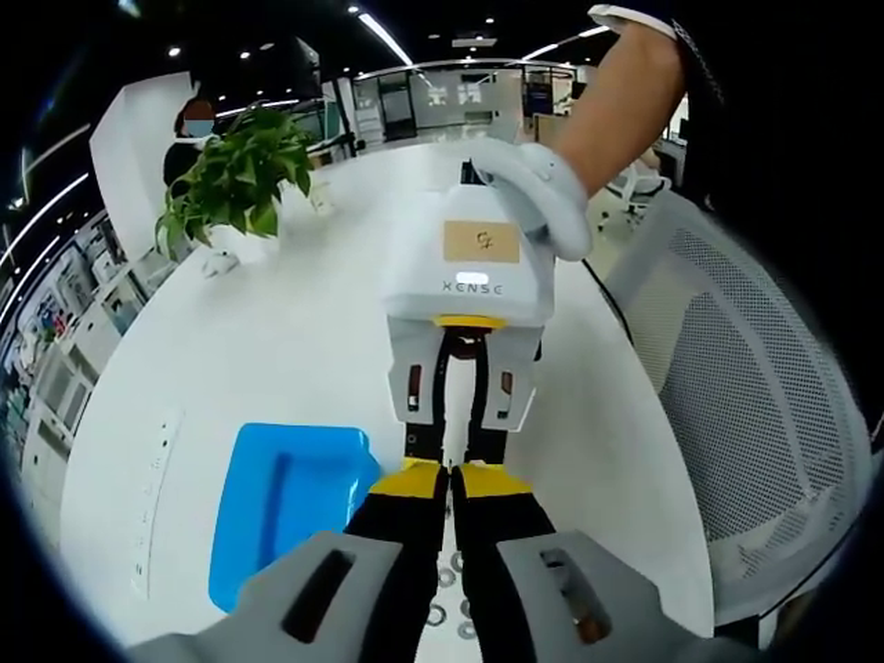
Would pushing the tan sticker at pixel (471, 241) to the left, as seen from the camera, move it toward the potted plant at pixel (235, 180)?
Yes
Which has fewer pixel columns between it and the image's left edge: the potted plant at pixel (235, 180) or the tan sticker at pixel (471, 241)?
The potted plant
